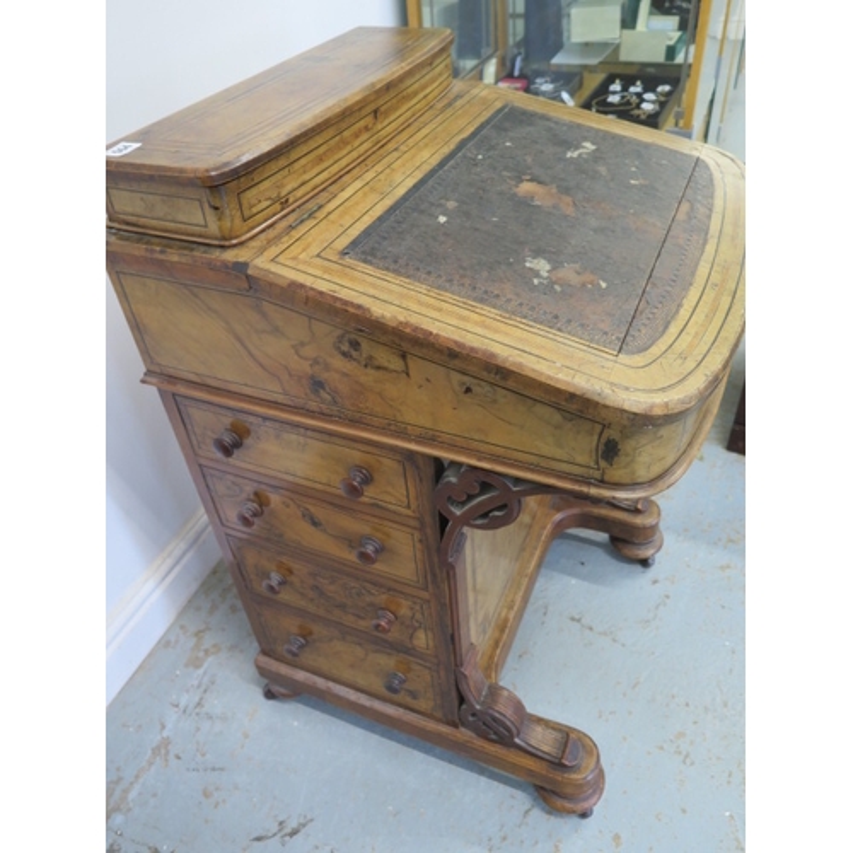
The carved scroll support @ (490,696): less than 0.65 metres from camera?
no
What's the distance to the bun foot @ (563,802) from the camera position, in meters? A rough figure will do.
1.4
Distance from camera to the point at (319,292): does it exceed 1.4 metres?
no
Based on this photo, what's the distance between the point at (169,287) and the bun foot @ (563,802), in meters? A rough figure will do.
0.8
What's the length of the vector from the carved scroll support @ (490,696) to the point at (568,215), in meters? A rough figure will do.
0.6
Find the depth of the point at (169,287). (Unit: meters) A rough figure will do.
1.0
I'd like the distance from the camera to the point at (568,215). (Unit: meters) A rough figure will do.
1.1
